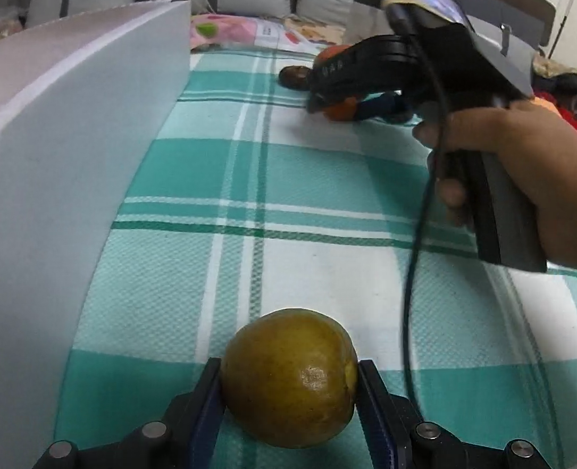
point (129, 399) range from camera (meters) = 0.113
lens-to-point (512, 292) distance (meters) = 0.182
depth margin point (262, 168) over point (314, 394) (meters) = 0.144
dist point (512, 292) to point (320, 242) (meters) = 0.136
